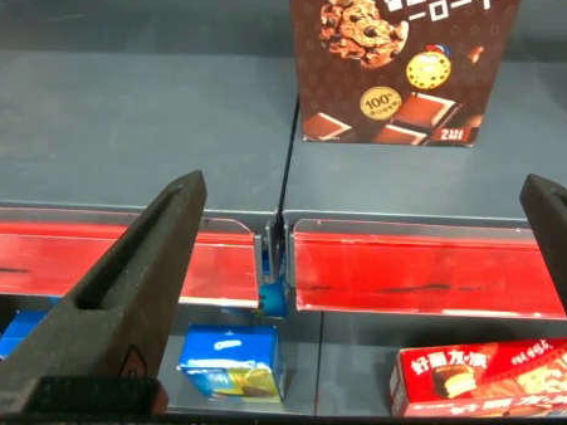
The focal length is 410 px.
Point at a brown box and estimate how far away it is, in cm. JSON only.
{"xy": [402, 33], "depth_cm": 17.9}
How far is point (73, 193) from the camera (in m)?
0.202
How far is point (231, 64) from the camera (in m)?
0.267
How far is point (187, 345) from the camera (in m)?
0.444
